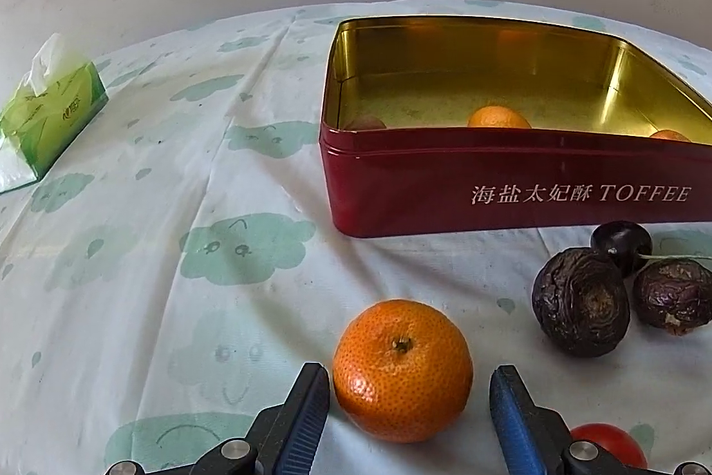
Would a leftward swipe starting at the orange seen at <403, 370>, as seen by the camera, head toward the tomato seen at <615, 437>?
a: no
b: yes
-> a: no
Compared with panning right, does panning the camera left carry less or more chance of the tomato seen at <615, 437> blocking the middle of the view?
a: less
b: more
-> a: less
